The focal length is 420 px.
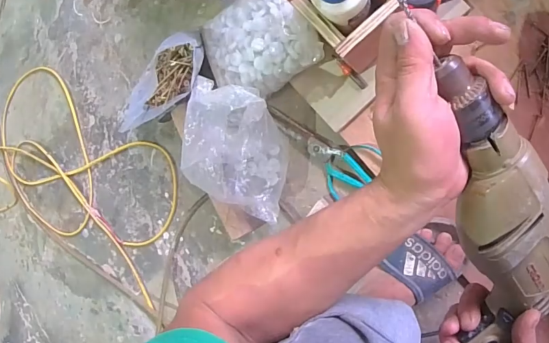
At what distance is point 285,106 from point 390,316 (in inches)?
14.98

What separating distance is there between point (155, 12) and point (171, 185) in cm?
30.6

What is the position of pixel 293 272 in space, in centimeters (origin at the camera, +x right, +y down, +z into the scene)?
(1.3, 7.5, 30.9)

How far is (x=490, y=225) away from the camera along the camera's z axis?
0.265m

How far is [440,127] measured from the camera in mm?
234

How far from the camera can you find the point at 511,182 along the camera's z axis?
0.250 meters

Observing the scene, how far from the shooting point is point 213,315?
0.322m

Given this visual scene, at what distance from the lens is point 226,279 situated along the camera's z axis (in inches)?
13.12

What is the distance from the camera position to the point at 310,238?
308 millimetres

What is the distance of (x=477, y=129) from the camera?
0.817ft

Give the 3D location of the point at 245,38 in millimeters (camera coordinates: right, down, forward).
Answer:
(-45, -179, 558)

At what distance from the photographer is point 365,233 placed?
282mm

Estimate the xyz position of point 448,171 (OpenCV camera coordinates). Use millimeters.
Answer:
(109, 1, 250)

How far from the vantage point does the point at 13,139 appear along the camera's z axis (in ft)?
2.841
